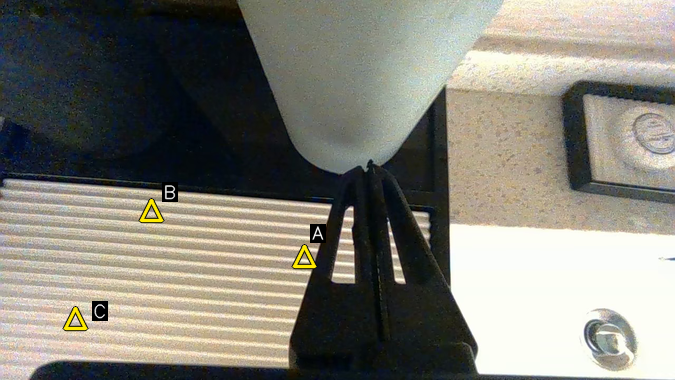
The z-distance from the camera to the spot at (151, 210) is 0.164 meters.
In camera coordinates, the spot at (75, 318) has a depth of 0.149 meters.
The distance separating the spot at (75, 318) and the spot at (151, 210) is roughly 0.055 meters.
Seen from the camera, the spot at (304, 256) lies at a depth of 0.162 meters.
